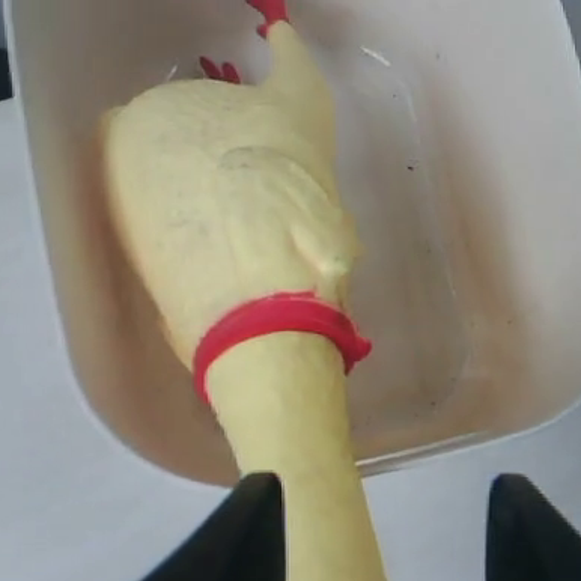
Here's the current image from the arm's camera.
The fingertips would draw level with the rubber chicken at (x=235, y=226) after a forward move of 12 cm.
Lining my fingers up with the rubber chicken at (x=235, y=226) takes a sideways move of 5 cm to the left.
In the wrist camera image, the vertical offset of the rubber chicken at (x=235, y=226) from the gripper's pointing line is 2 cm up.
